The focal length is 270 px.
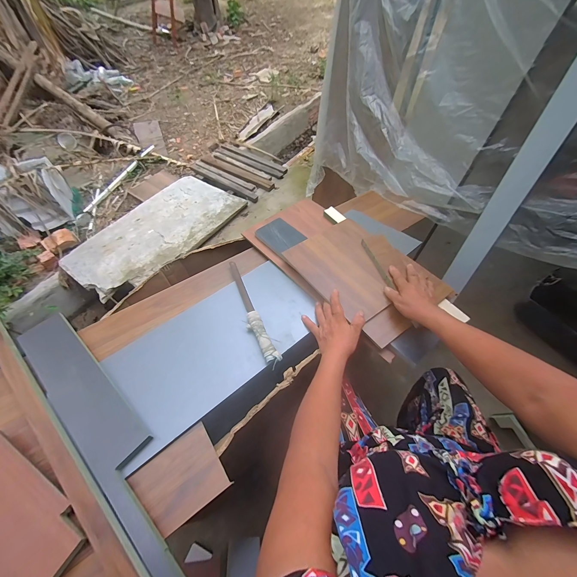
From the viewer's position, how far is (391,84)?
2.891 feet

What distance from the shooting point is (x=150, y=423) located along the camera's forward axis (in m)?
0.495

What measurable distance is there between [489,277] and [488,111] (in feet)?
2.926

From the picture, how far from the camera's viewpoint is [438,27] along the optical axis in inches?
29.13

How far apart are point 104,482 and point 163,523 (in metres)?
0.115

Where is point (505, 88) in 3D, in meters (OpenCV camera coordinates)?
(0.526, -0.486, 0.647)

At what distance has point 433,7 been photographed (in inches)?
28.90

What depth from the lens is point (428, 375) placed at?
67.7 centimetres

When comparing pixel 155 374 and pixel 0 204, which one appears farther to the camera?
pixel 0 204

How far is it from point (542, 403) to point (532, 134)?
0.691 meters

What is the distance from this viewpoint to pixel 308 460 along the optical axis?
0.326 metres

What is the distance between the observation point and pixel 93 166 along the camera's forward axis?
2.042 metres

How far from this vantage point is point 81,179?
2022 mm

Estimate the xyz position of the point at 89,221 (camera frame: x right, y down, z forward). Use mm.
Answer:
(-1339, -451, 1789)

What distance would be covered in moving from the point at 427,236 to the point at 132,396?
943 mm

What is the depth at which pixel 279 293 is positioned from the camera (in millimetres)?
668

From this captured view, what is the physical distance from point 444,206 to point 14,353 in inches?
45.83

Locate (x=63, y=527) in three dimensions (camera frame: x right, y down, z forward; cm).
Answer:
(-32.3, 34.4, 38.3)

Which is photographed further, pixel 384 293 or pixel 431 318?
pixel 384 293

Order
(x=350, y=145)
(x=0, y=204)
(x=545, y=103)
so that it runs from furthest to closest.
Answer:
(x=0, y=204), (x=350, y=145), (x=545, y=103)

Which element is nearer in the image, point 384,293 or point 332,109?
point 384,293

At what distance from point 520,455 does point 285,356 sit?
73.8 cm

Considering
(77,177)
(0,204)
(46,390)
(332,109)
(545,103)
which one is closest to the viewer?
(46,390)
